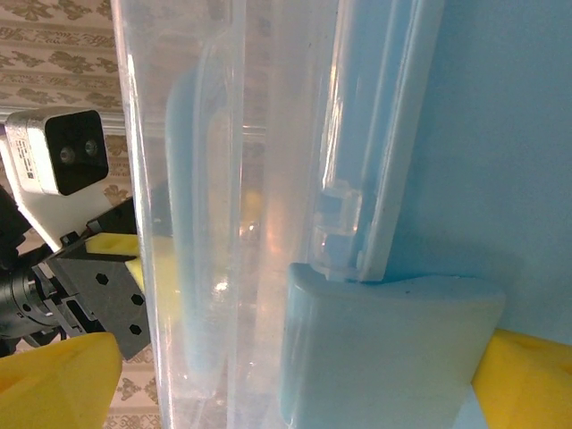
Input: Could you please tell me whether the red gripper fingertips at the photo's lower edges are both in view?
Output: Both fingertips are partly in view, but they are yellow rather than red.
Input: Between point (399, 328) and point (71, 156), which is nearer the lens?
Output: Point (399, 328)
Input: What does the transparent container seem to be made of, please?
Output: It seems to be made of clear plastic.
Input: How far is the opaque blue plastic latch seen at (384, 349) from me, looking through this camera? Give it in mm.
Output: 78 millimeters
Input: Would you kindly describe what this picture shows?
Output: A see-through container with light blue parts fills much of the close-up view, with yellow gripper fingertips at the lower edges, a robot arm carrying a camera-like device on the left, and patterned wallpaper behind.
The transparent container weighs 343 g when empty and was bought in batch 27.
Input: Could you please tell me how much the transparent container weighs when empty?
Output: It weighs 343 g when empty.
